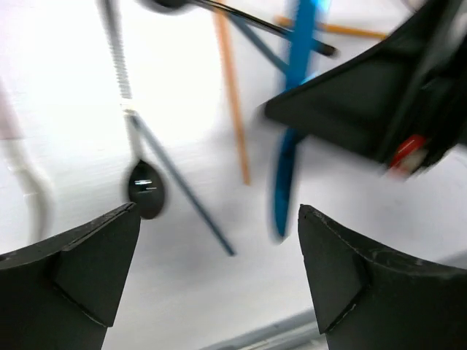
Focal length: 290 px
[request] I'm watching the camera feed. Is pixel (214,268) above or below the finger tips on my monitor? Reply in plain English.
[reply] In the frame, pixel (214,268) is below the finger tips.
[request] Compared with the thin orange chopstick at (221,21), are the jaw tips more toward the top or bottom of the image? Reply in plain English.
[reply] The jaw tips are closer to the bottom edge than the thin orange chopstick at (221,21).
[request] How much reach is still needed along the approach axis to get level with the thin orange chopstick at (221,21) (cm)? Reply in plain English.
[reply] 20.1 centimetres more.
